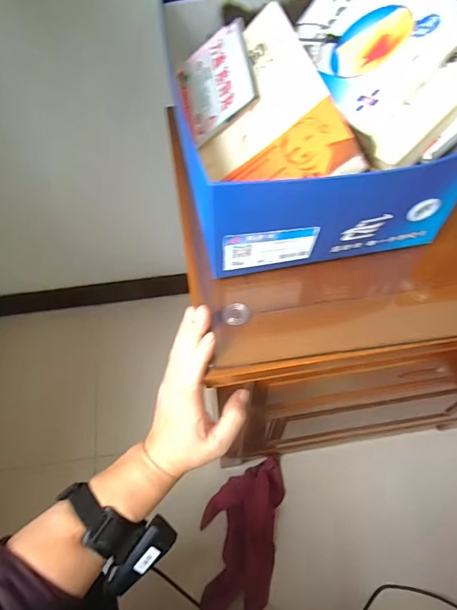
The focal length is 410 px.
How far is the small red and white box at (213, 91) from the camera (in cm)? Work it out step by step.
Edges: (241, 19), (199, 147)
Physical size ≈ 13.9 cm
Size in pixels = √((241 − 199)² + (147 − 19)²) = 135 px
Depth = focal length × physical size ÷ size in pixels = 410 × 13.9 ÷ 135 = 42.2 cm
